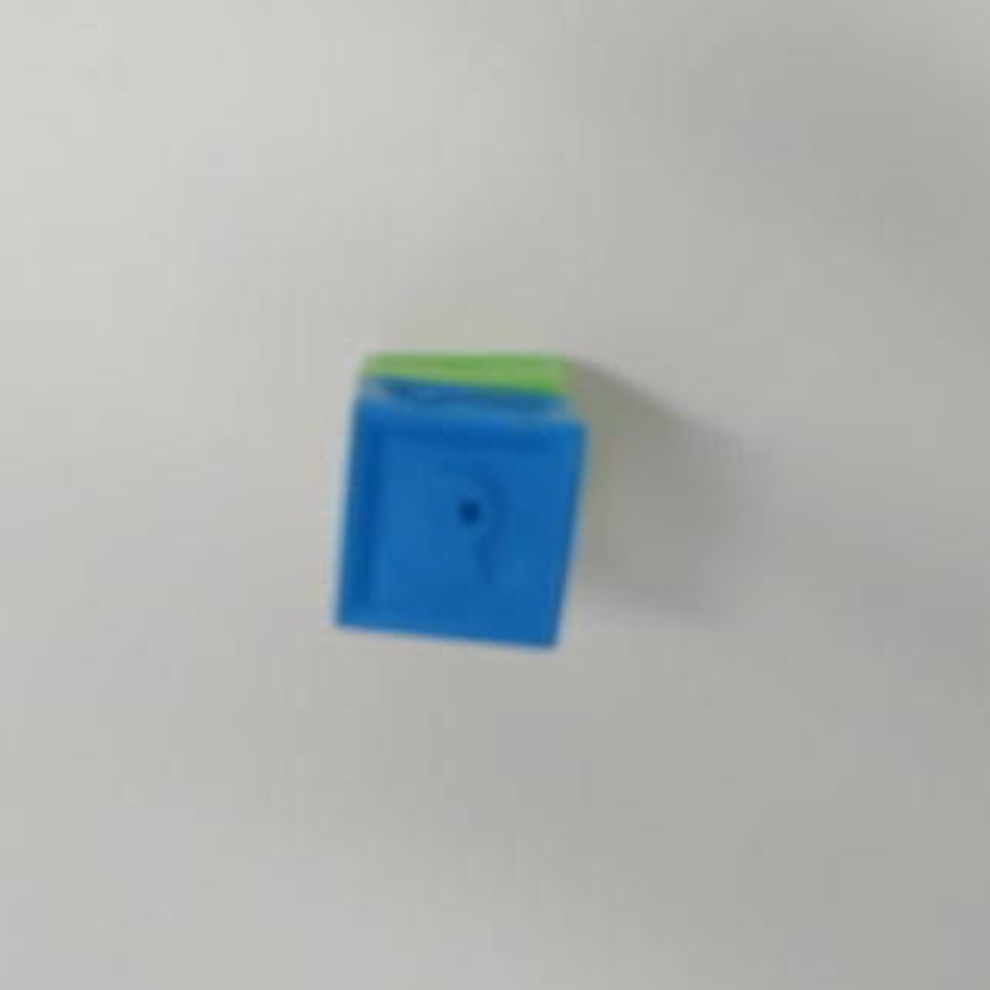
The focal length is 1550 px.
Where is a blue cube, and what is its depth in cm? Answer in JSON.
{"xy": [459, 468], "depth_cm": 35.8}
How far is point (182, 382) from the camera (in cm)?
45.4
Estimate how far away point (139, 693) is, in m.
0.481
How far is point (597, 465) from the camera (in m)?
0.460
